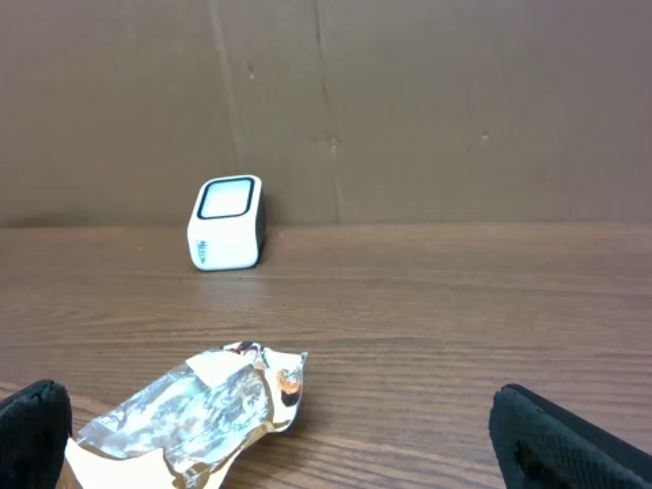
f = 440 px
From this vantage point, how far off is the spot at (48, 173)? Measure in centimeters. ~77.5cm
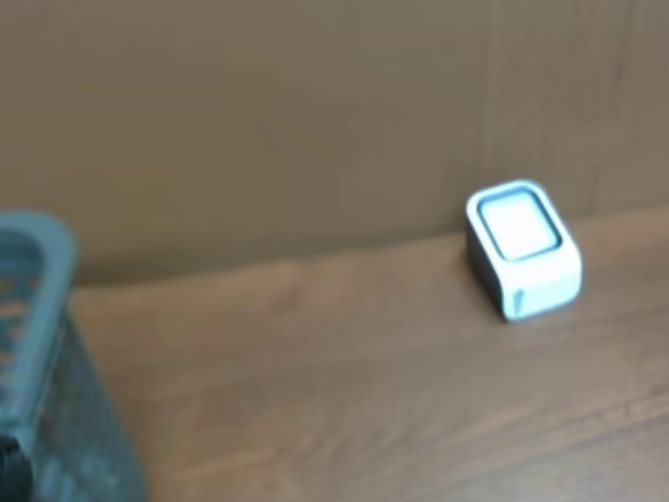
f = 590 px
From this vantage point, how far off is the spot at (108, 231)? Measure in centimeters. ~71.0cm
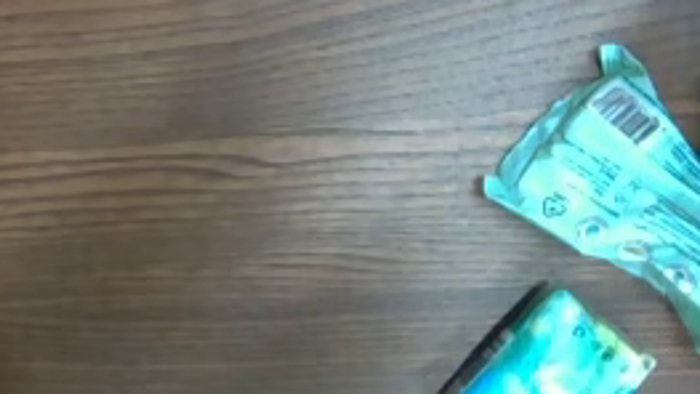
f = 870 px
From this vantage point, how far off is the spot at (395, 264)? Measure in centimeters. ~37.6cm
